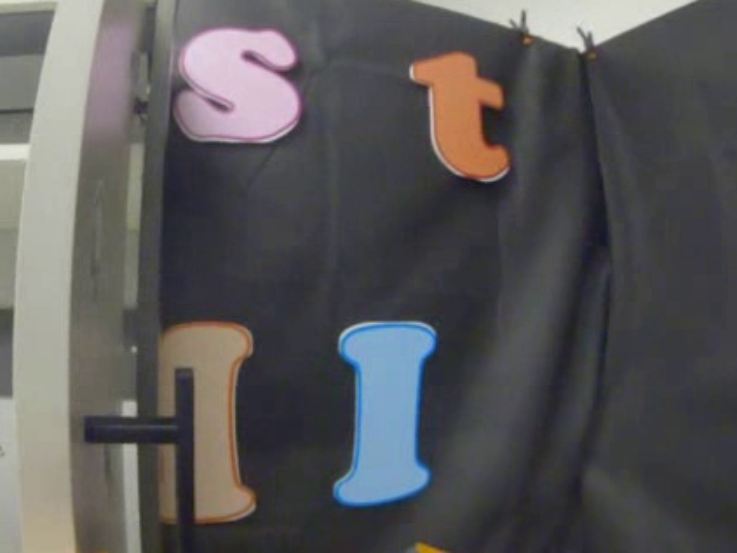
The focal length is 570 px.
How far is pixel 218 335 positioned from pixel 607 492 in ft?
2.06

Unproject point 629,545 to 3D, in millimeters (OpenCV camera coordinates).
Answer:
(405, 417, 669)

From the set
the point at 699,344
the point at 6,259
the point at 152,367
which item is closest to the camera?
the point at 152,367

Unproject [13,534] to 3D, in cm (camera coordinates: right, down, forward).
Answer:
(-42.1, 35.5, 51.1)

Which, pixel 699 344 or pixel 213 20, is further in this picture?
pixel 213 20

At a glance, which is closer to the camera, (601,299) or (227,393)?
(227,393)

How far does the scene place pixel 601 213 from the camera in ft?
2.84

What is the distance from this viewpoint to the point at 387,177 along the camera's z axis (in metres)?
0.80

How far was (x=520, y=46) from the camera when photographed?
0.95m

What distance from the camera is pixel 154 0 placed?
16.14 inches

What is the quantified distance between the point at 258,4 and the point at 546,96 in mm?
511

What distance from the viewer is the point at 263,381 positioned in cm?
70.8

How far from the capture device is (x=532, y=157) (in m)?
0.86

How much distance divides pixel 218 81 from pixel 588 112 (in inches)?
24.90

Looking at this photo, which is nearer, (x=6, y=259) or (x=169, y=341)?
(x=6, y=259)

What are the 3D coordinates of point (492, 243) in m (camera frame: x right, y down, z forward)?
(0.189, -0.058, 0.835)

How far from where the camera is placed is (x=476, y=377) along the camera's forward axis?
78.6 cm

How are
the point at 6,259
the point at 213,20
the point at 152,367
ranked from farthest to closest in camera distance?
the point at 213,20
the point at 6,259
the point at 152,367

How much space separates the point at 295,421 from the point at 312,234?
286mm

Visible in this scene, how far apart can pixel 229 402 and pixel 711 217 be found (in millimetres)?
739

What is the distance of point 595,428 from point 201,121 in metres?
0.78

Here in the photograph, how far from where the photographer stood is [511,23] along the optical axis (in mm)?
1000

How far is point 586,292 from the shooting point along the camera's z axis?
83.6 cm
